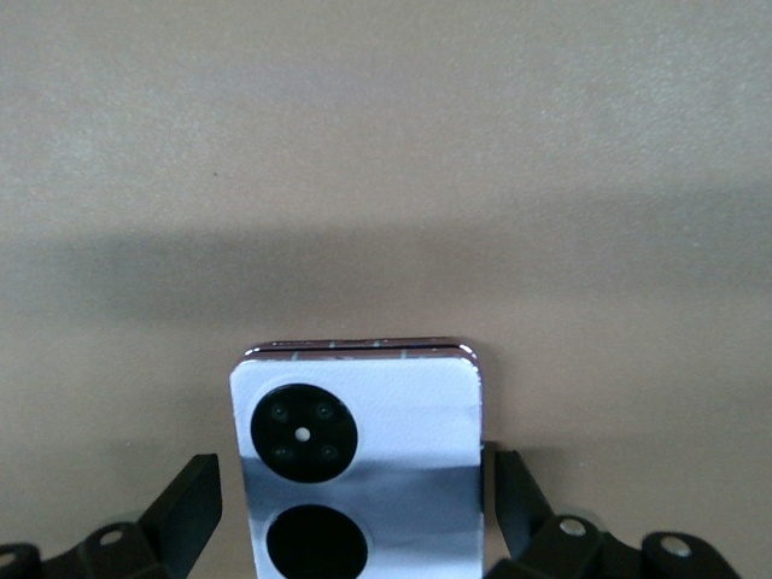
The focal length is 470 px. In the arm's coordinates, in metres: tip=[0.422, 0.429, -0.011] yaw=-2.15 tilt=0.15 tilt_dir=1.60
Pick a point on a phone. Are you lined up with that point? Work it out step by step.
Phone: at (360, 431)
Where the gripper would land: (358, 461)
Offset right in the image ≈ 0.007 m
Offset up in the image ≈ 0.028 m
Image right, in the arm's axes = (cos(yaw), sin(yaw)) = (cos(-2.15), sin(-2.15)) = (-0.547, -0.837)
Image up, in the arm's axes = (-sin(yaw), cos(yaw)) = (0.837, -0.547)
Move = offset right · image right + offset up · image up = 0.007 · (-0.547, -0.837) + 0.028 · (0.837, -0.547) = (0.020, -0.021) m
New position = tip + move = (0.422, 0.429) + (0.020, -0.021) = (0.442, 0.408) m
Length of the move = √(0.020² + (-0.021)²) = 0.029 m
Lined up (within 0.02 m)? 0.029 ≥ 0.02, so no
